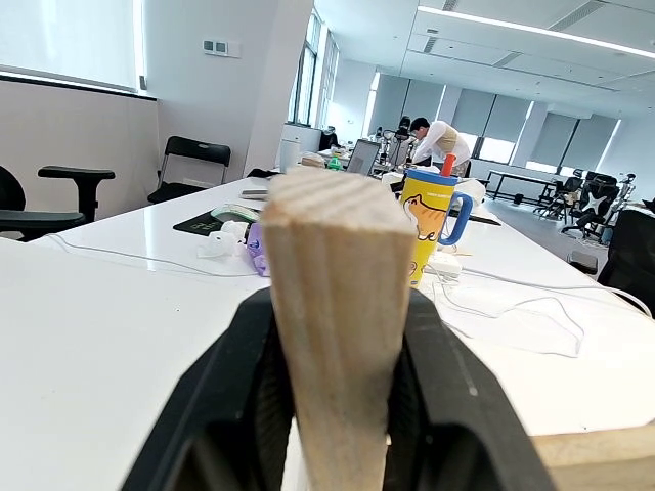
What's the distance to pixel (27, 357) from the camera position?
28.8 centimetres, roughly.

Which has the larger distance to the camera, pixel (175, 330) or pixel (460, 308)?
Looks like pixel (460, 308).

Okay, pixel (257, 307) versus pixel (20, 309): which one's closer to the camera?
Pixel (257, 307) is nearer.

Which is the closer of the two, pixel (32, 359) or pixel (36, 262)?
Pixel (32, 359) is in front.

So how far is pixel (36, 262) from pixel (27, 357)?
The distance is about 22.1 centimetres.

